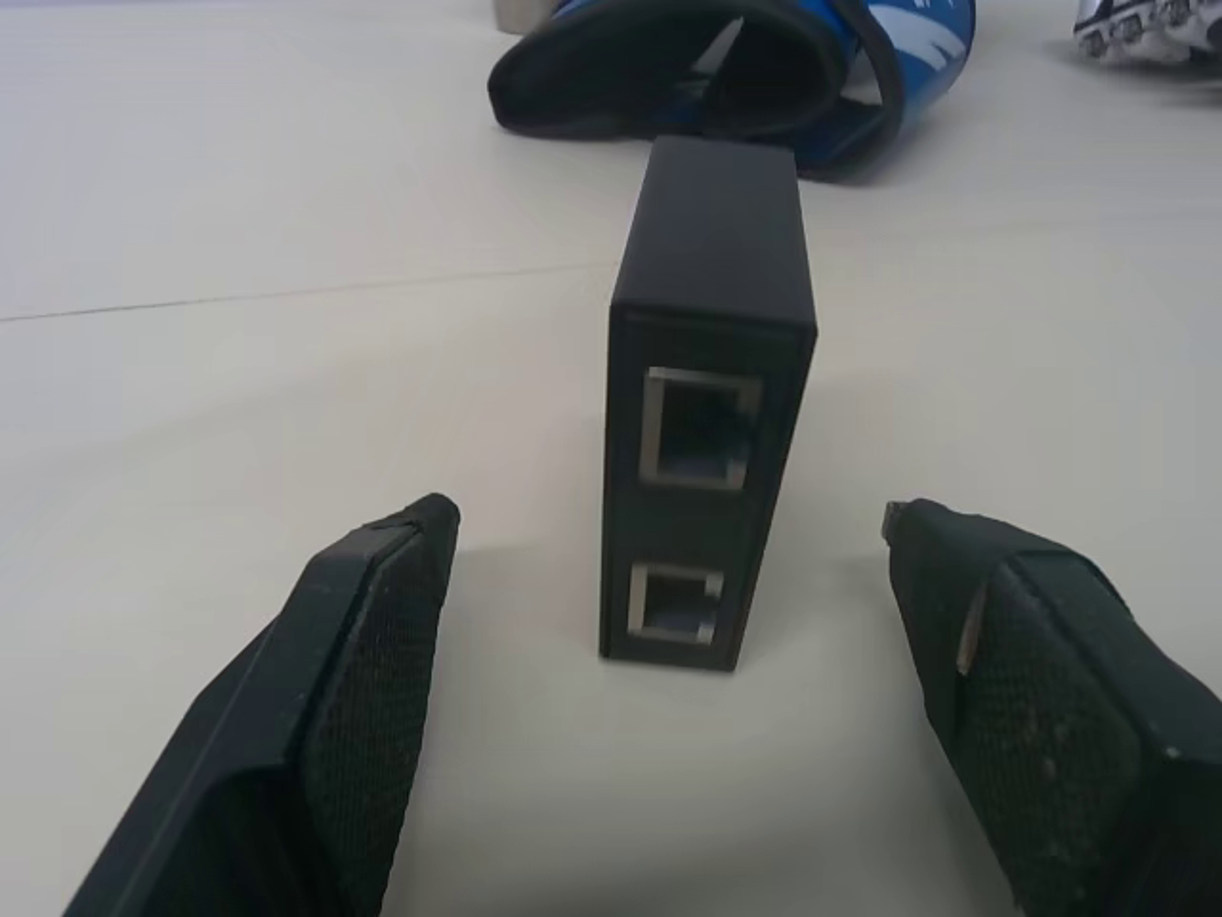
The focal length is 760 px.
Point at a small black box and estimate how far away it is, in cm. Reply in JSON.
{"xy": [715, 333], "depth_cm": 7.2}
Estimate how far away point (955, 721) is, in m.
0.078
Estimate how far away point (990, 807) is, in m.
0.072
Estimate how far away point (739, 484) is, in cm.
8.1
